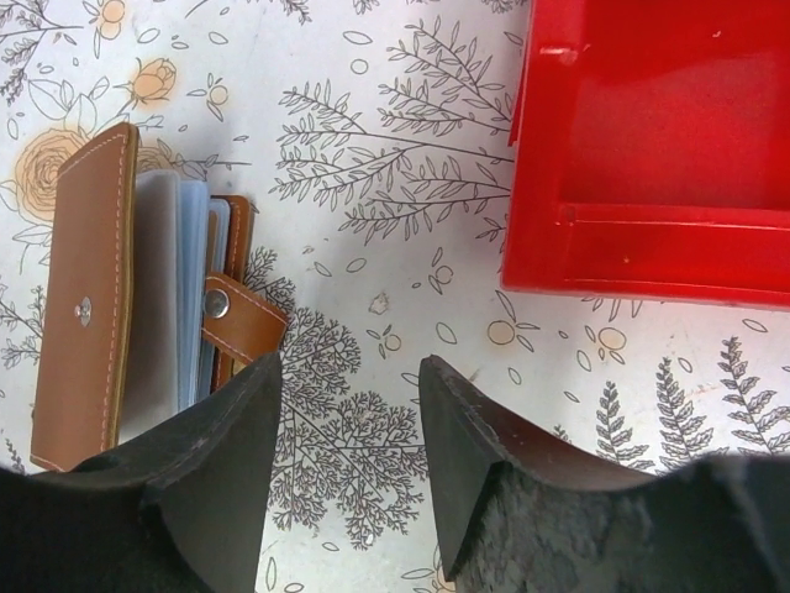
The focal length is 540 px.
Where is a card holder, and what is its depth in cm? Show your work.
Position in the image: (156, 318)
Endpoints: (47, 292), (284, 316)
Size in pixels = √((284 - 47)² + (316 - 292)²) = 238 px
True size ≈ 8.0 cm
Distance from the camera = focal length × true size / size in pixels = 540 × 8.0 / 238 = 18.2 cm
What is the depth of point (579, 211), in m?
0.127
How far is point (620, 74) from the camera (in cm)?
17.3
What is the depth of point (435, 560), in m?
0.172
